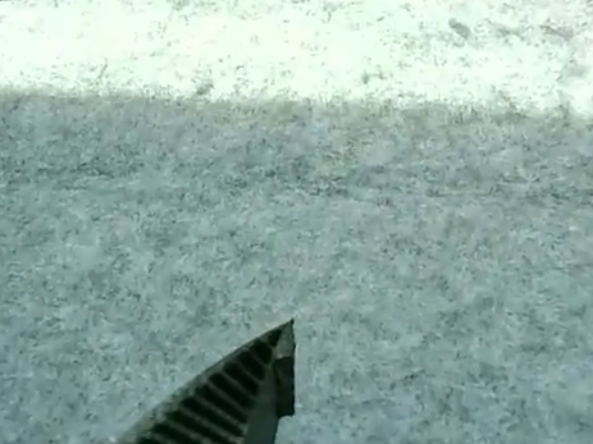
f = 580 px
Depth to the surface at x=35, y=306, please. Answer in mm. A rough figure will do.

The surface at x=35, y=306 sits 190 millimeters from the camera.

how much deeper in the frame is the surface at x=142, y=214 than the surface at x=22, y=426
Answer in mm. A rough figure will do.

From the viewpoint, the surface at x=142, y=214 is farther than the surface at x=22, y=426 by approximately 27 millimeters.

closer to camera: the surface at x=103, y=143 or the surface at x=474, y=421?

Depth-wise, of the surface at x=103, y=143 and the surface at x=474, y=421, the nearer is the surface at x=474, y=421.

